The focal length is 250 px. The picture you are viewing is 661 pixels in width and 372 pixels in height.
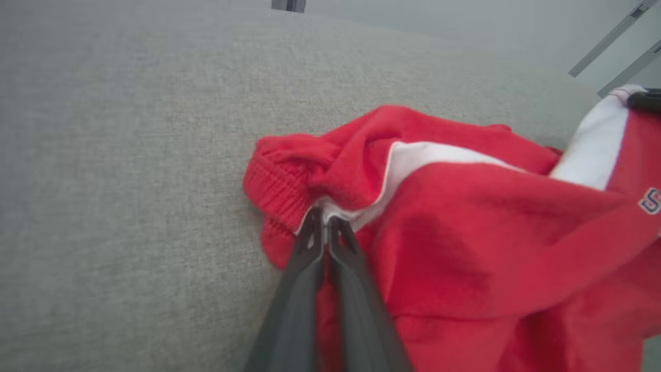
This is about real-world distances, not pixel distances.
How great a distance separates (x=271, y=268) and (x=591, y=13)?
1.14 meters

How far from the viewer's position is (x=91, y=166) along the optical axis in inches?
4.01

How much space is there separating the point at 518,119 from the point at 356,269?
24.9 centimetres

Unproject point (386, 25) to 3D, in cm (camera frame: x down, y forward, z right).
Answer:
(-40.6, 59.2, 13.2)

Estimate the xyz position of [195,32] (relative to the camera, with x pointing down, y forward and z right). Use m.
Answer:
(-0.119, 0.180, -0.098)

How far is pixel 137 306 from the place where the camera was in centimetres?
8.1

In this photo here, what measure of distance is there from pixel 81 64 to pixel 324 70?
5.78 inches

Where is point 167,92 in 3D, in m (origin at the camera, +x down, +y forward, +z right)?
(-0.057, 0.136, -0.089)

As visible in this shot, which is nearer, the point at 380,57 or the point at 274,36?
the point at 274,36

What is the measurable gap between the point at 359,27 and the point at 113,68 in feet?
0.75

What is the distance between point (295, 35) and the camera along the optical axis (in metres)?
0.22

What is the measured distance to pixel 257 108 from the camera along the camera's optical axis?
0.14m

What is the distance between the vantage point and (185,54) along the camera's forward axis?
0.523ft

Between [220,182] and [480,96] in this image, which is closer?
[220,182]

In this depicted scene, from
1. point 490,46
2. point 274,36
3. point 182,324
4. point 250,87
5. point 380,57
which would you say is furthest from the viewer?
point 490,46

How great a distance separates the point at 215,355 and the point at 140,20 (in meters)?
0.23

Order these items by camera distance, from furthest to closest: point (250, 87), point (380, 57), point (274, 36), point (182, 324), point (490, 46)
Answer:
point (490, 46)
point (380, 57)
point (274, 36)
point (250, 87)
point (182, 324)

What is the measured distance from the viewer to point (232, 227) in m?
0.10

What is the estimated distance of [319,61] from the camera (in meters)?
0.20

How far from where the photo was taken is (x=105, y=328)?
0.08 m

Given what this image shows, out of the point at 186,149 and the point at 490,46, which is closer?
the point at 186,149

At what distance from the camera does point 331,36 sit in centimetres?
23.6
